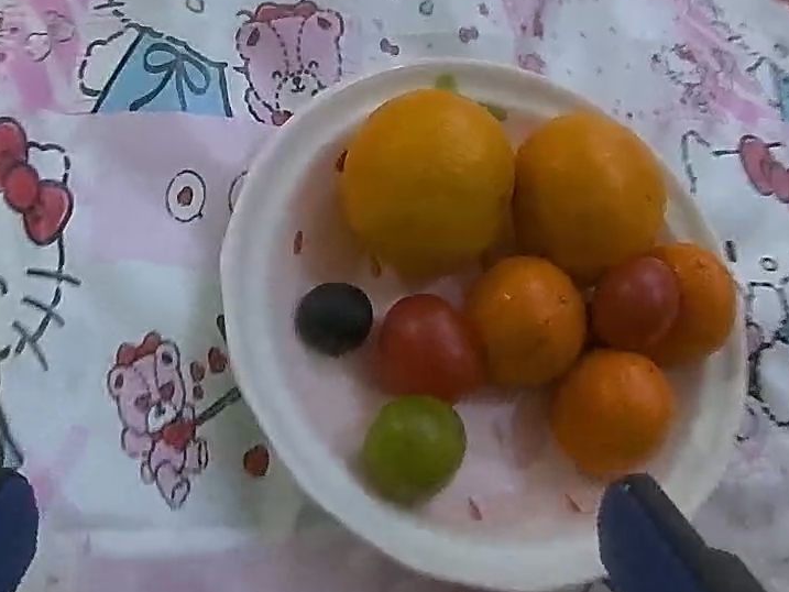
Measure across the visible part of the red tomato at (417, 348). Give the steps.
Real size ≈ 3.4 cm
Edge pixels: (375, 348), (482, 348)
Apparent size = 482 - 375 = 107 px
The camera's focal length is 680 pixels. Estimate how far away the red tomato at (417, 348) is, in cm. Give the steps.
Distance from the camera = focal length × real size / apparent size = 680 × 3.4 / 107 = 21.6 cm
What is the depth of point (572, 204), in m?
0.215
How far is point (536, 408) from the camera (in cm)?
23.1
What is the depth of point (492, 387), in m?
0.232
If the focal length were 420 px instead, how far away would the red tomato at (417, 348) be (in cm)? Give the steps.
Distance from the camera = focal length × real size / apparent size = 420 × 3.4 / 107 = 13.3 cm
